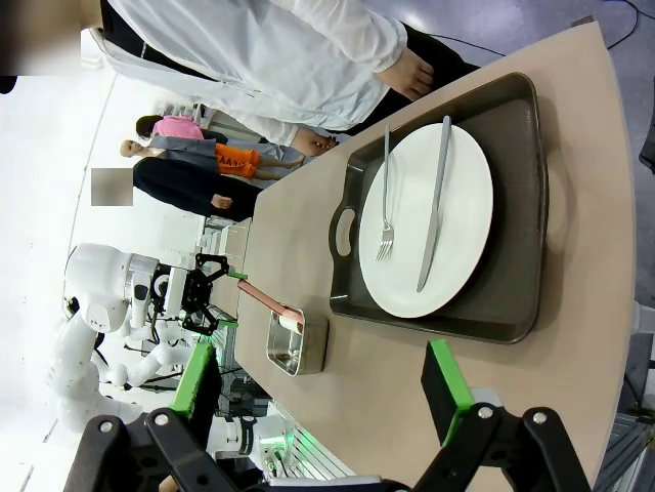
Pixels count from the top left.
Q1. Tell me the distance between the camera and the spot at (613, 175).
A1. approximately 261 mm

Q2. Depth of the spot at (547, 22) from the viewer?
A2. approximately 1173 mm

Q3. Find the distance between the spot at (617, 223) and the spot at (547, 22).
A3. approximately 1490 mm

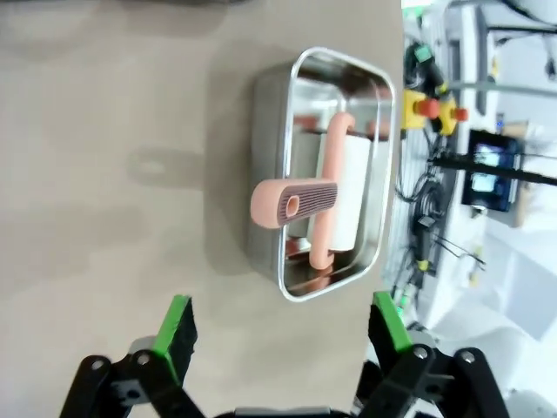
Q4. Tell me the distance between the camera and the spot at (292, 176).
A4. approximately 272 mm

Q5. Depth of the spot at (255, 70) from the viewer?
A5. approximately 228 mm

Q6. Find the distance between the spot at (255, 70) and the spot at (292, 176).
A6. approximately 95 mm

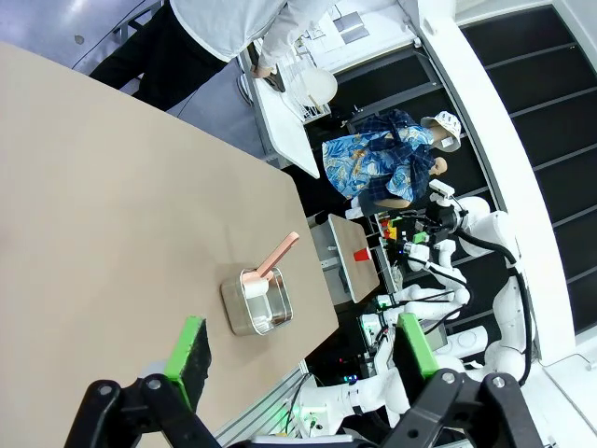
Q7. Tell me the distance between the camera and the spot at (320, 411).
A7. approximately 960 mm

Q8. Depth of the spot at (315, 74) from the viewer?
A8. approximately 1669 mm

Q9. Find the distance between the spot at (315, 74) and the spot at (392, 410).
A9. approximately 1580 mm

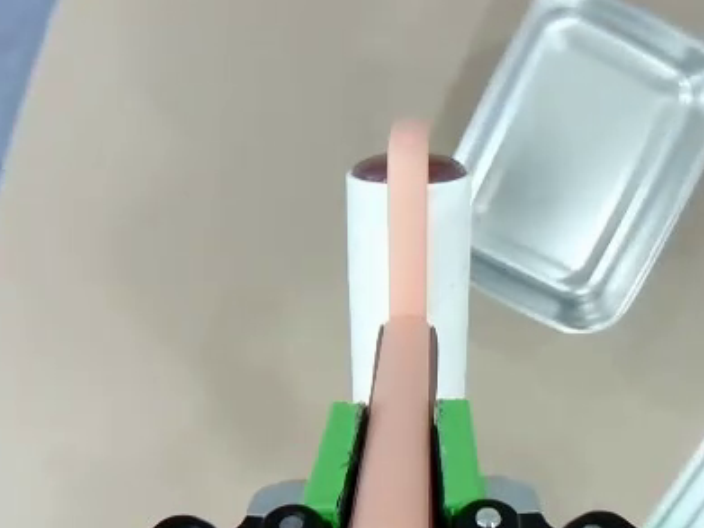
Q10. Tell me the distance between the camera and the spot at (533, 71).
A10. approximately 389 mm

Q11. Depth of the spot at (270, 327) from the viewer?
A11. approximately 470 mm

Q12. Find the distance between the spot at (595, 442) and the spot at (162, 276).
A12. approximately 340 mm

